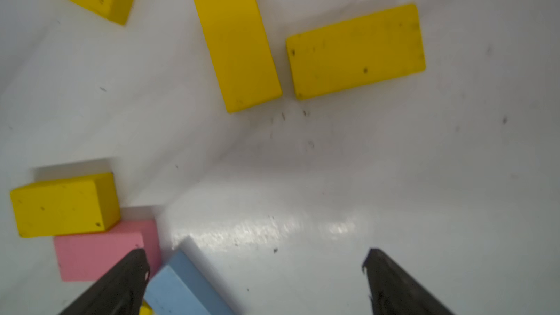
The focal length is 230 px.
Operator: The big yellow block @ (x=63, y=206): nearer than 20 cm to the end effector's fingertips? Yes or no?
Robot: yes
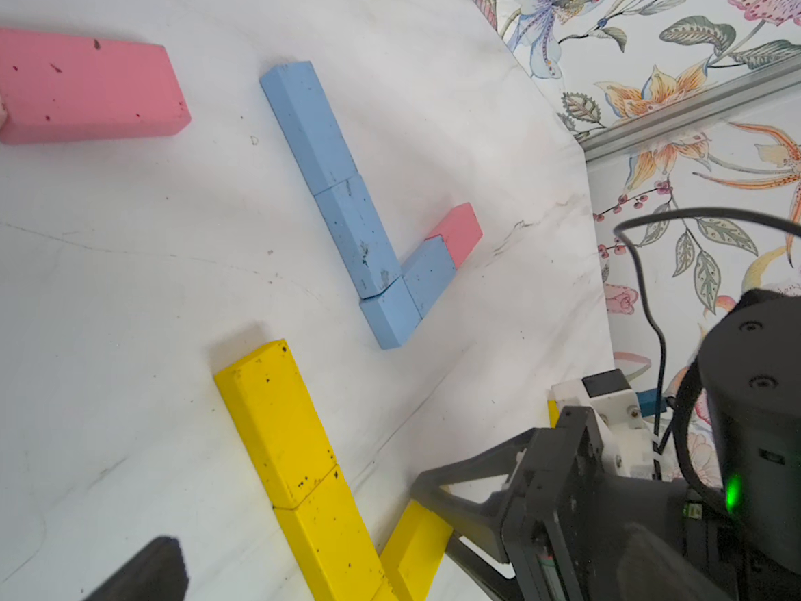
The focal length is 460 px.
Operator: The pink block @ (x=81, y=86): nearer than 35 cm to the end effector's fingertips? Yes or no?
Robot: yes
